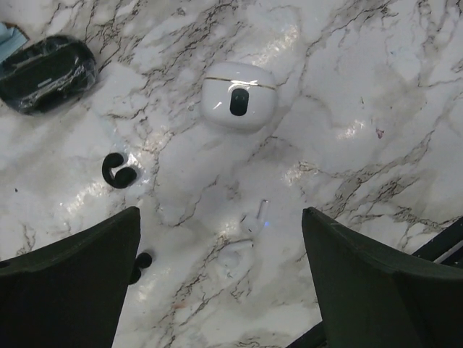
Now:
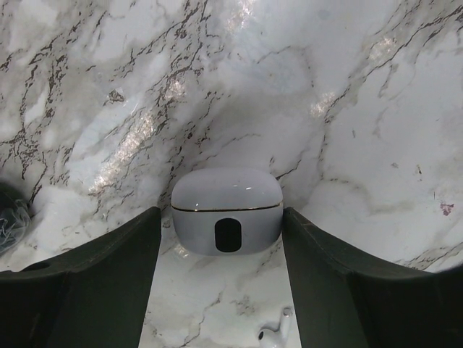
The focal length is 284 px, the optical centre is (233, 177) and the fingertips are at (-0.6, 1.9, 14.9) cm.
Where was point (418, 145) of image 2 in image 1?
[361, 83]
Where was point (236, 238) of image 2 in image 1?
[244, 105]
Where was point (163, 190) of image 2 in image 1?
[194, 81]
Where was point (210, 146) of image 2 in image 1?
[232, 56]
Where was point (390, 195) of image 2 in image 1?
[344, 115]
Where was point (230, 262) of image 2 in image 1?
[230, 146]
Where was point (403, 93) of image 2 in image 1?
[352, 47]
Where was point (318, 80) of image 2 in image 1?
[304, 28]
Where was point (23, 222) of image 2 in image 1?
[89, 81]
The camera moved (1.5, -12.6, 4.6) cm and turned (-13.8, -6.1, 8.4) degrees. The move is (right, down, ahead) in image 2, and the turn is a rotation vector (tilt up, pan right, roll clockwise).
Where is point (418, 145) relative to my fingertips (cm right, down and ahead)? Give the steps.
Same point in image 1: (361, 83)
Lens distortion: small
With the camera's turn undone = (361, 83) rotated by (13.8, 6.1, -8.4) degrees = (396, -35)
Shift in y = -35 − 145 = -180 px
Pixels from centre = -35 − 177 = -212 px
Depth = (focal length × move down − pixels from centre × move ahead) / shift = (284 × (-12.6) − (-212) × 4.6) / (-180) = (-3578.4 − (-975.2)) / (-180) = -2603.2 / (-180) = 14.5 cm
Right of the camera = (x − centre x) × depth / focal length = (418 − 233) × 14.5 / 284 = 9.4 cm
Down from the camera = (y − centre y) × depth / focal length = (145 − 177) × 14.5 / 284 = -1.6 cm
From the fingertips = (right, down, depth) − fingertips = (9.4, -1.6, 14.5) − (-0.6, 1.9, 14.9) = (10.0, -3.5, -0.4) cm
Between the fingers? no
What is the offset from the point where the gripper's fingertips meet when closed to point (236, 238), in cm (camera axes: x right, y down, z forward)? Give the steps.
Same point in image 1: (244, 105)
Lens distortion: small
With the camera's turn undone = (244, 105) rotated by (13.8, 6.1, -8.4) degrees = (260, 22)
Shift in y = 22 − 238 = -216 px
Pixels from centre = 22 − 177 = -155 px
Depth = (focal length × move down − pixels from centre × move ahead) / shift = (284 × (-12.6) − (-155) × 4.6) / (-216) = (-3578.4 − (-713)) / (-216) = -2865.4 / (-216) = 13.3 cm
Right of the camera = (x − centre x) × depth / focal length = (236 − 233) × 13.3 / 284 = 0.1 cm
Down from the camera = (y − centre y) × depth / focal length = (238 − 177) × 13.3 / 284 = 2.9 cm
From the fingertips = (right, down, depth) − fingertips = (0.1, 2.9, 13.3) − (-0.6, 1.9, 14.9) = (0.7, 1.0, -1.6) cm
Between the fingers? yes
